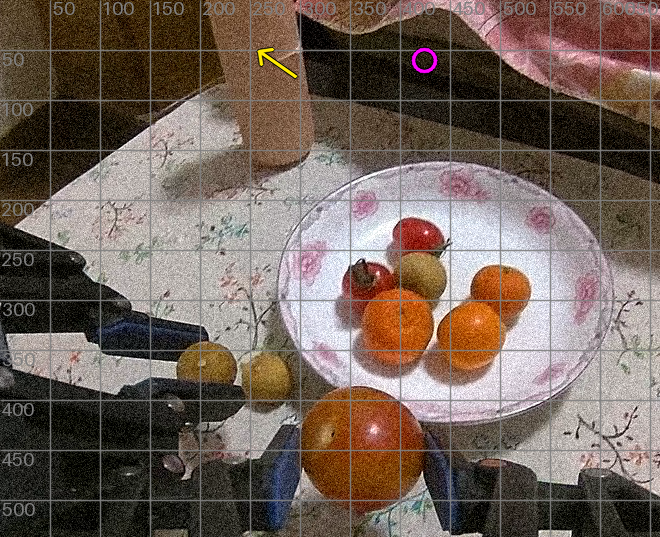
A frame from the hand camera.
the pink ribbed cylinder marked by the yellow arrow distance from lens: 30 centimeters
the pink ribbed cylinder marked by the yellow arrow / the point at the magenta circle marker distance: 14 centimeters
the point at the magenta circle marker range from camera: 36 centimeters
